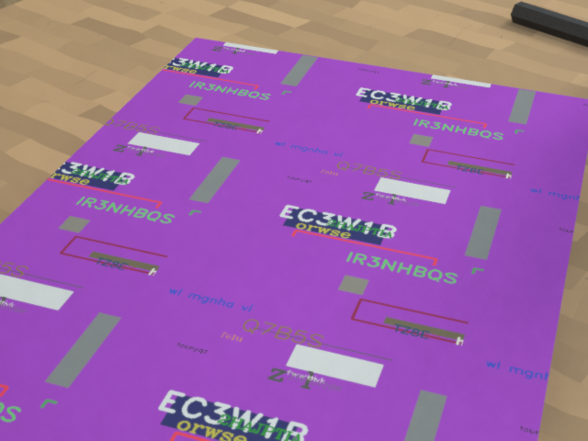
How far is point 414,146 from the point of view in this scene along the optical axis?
30.6 centimetres

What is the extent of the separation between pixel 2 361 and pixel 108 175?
0.081 meters

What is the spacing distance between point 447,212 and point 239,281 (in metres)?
0.066

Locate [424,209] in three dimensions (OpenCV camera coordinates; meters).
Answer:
(0.037, -0.003, 0.276)

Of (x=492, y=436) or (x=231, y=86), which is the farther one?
(x=231, y=86)

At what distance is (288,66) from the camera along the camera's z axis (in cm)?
35.2

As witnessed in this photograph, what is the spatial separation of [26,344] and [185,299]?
0.039 m

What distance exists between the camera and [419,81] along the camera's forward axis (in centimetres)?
34.4

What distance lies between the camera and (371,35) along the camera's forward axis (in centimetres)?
41.9

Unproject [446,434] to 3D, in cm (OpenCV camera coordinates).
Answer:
(3.2, 4.5, 20.5)

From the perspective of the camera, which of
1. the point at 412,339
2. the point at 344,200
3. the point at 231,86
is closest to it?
the point at 412,339

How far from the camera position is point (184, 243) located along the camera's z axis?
260 millimetres

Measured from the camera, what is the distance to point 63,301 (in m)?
0.239

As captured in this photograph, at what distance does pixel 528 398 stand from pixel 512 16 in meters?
0.255

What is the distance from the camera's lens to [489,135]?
0.312 m

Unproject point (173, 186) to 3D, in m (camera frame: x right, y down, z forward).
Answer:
(-0.035, -0.010, 0.284)

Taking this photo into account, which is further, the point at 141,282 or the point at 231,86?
the point at 231,86

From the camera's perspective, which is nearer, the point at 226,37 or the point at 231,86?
the point at 231,86

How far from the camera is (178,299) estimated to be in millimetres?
241

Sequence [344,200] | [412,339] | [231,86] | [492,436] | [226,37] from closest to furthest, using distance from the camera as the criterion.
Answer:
[492,436]
[412,339]
[344,200]
[231,86]
[226,37]

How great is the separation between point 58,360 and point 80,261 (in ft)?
0.124

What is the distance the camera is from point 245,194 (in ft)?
0.922

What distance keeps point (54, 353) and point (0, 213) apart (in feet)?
0.299
